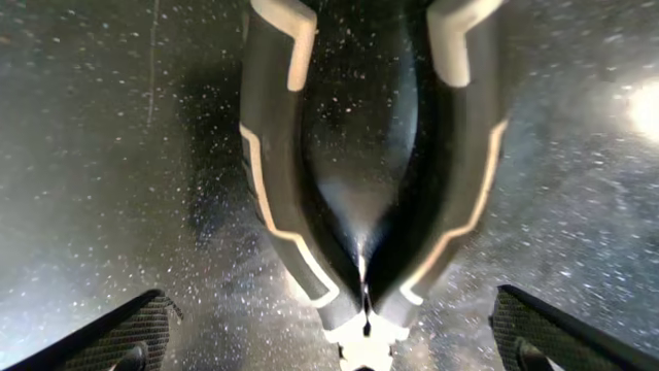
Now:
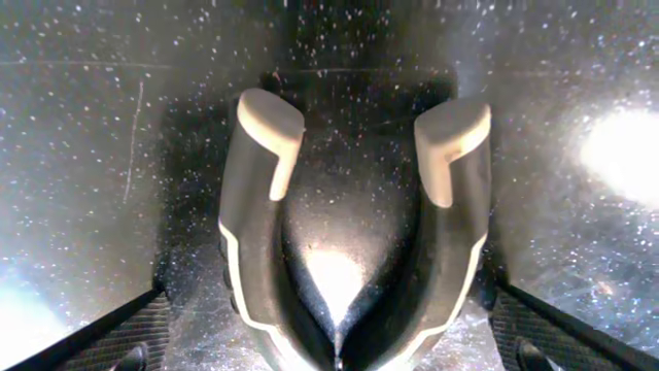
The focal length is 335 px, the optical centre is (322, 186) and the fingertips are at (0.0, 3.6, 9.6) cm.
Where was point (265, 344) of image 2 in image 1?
[292, 256]
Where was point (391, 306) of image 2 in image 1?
[412, 219]
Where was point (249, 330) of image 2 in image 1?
[276, 248]
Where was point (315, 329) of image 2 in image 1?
[339, 249]
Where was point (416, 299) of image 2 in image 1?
[437, 201]
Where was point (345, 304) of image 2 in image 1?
[367, 224]
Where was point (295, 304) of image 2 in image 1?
[318, 217]
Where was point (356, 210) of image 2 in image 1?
[373, 118]
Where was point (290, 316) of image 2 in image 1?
[315, 228]
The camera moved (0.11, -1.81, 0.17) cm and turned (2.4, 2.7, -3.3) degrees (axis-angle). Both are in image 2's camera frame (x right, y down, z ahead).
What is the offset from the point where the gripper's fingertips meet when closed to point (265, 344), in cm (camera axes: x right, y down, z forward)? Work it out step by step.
In image 1: (292, 256)
Lens distortion: small
With the camera's turn undone = (292, 256) rotated by (-2.4, -2.7, 3.3) degrees = (271, 269)
Shift in y = 269 - 344 = -75 px
Pixels from centre = 269 - 186 = 83 px
Depth = (focal length · move down - pixels from centre · move ahead) / shift = (335 · (-1.81) - 83 · 0.17) / (-75) = (-606.35 - 14.11) / (-75) = -620.46 / (-75) = 8.3 cm
Right of the camera = (x - centre x) · depth / focal length = (265 - 322) · 8.3 / 335 = -1.4 cm
Down from the camera = (y - centre y) · depth / focal length = (344 - 186) · 8.3 / 335 = 3.9 cm
Offset = (right, down, depth) - fingertips = (-1.4, 3.9, 8.3) - (0.0, 3.6, 9.6) = (-1.4, 0.3, -1.3) cm
Is that point where the fingertips would close? yes
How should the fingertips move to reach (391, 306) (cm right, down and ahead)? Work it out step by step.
In image 1: (412, 219)
Lens distortion: small
With the camera's turn undone = (412, 219) rotated by (-2.4, -2.7, 3.3) degrees = (393, 237)
Shift in y = 237 - 306 = -69 px
Pixels from centre = 237 - 186 = 51 px
Depth = (focal length · move down - pixels from centre · move ahead) / shift = (335 · (-1.81) - 51 · 0.17) / (-69) = (-606.35 - 8.67) / (-69) = -615.02 / (-69) = 8.9 cm
Right of the camera = (x - centre x) · depth / focal length = (391 - 322) · 8.9 / 335 = 1.8 cm
Down from the camera = (y - centre y) · depth / focal length = (306 - 186) · 8.9 / 335 = 3.2 cm
Offset = (right, down, depth) - fingertips = (1.8, 3.2, 8.9) - (0.0, 3.6, 9.6) = (1.8, -0.4, -0.7) cm
Is that point where the fingertips would close? yes
